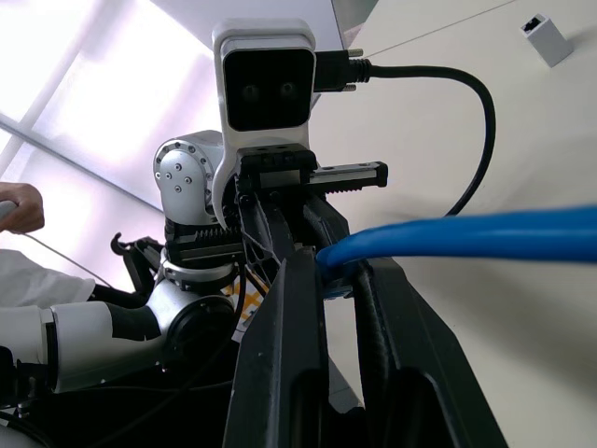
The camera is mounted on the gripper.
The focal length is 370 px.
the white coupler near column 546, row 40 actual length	39 mm
